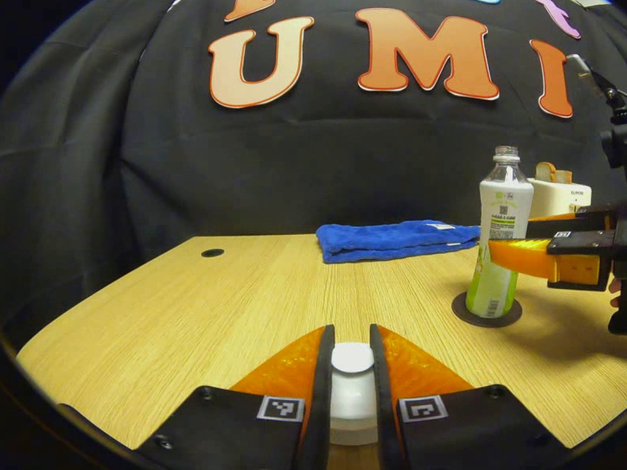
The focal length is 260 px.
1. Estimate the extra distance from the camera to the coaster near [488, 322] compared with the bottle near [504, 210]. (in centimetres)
~4.4cm
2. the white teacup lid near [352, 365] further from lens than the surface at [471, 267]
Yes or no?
no
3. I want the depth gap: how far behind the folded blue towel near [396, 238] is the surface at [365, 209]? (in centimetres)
~10.5cm
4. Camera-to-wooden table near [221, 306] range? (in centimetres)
~36.5cm
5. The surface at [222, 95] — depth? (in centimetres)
~59.8cm
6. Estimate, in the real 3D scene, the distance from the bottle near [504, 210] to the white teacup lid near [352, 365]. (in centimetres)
~21.7cm
